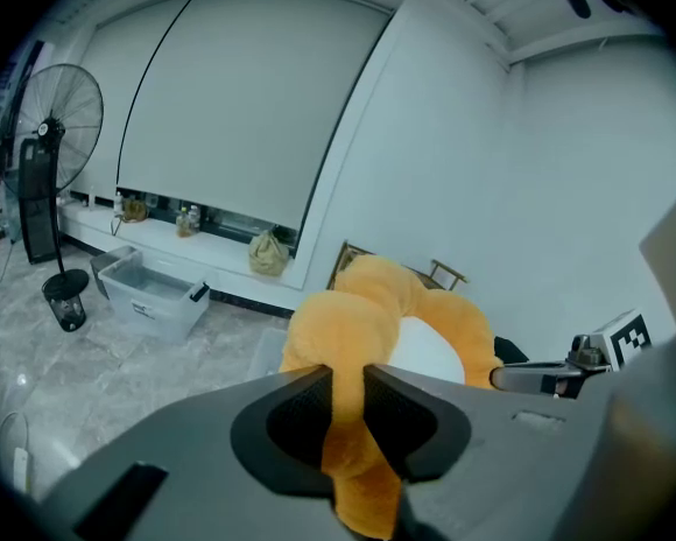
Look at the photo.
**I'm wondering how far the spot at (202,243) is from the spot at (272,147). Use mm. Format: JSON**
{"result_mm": 841}

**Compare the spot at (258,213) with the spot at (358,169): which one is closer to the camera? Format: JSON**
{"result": "spot at (358,169)"}

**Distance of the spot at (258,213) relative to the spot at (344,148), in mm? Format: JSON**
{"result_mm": 711}

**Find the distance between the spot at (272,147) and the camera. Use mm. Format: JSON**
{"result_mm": 976}

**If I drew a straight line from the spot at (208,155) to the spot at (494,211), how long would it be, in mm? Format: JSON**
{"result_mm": 1958}

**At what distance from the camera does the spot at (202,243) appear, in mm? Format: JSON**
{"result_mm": 1137}

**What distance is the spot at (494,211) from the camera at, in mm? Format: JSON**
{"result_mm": 884}

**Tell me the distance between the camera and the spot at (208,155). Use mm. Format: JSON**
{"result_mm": 939}

